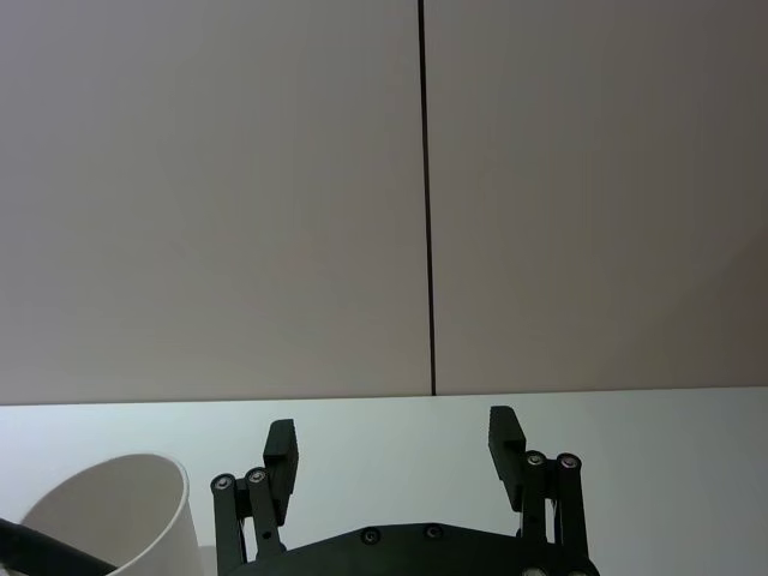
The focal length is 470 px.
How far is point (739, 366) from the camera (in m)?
0.472
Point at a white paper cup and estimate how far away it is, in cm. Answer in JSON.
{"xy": [121, 510], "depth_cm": 30.0}
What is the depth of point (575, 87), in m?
0.368
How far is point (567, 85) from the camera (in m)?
0.368
